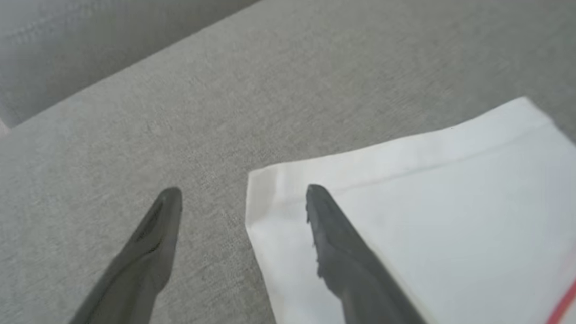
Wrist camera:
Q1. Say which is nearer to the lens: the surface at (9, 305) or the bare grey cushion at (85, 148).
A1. the surface at (9, 305)

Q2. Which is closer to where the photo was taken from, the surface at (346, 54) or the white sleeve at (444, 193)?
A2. the white sleeve at (444, 193)

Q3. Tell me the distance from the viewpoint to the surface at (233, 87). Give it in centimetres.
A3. 17.5 cm

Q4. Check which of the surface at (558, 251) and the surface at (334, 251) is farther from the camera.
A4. the surface at (558, 251)

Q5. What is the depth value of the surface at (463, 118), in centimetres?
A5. 16.1 cm

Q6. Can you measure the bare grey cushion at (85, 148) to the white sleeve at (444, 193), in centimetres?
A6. 17.6 cm

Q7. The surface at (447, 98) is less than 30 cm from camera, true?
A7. yes

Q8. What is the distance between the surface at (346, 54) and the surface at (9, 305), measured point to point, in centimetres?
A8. 20.6 cm

